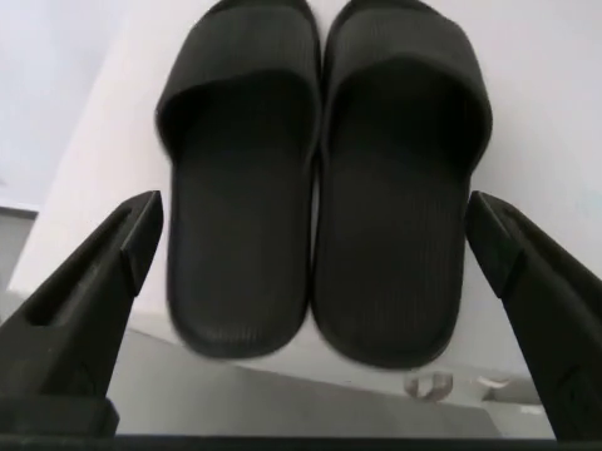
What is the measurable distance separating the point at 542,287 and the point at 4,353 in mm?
106

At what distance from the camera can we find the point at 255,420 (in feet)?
2.638

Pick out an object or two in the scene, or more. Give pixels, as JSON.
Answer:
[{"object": "black slippers", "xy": [373, 213]}]

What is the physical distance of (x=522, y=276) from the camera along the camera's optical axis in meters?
0.100

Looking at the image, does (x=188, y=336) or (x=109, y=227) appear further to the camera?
(x=188, y=336)

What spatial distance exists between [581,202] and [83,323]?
0.255 m

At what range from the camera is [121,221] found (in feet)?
0.351

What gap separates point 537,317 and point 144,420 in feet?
2.961

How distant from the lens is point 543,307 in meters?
0.091

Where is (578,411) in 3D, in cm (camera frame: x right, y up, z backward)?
(5.3, -3.6, -8.0)

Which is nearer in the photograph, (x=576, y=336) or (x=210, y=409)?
(x=576, y=336)

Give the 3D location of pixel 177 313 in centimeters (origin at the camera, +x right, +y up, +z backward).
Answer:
(-6.0, -4.3, -19.8)

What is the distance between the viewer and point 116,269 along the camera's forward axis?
0.094m

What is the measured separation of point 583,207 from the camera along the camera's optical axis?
0.763 ft

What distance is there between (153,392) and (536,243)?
892 millimetres

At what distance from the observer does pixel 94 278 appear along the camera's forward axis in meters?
0.087

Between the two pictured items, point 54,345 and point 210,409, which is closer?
point 54,345

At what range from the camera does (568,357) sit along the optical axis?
0.271ft
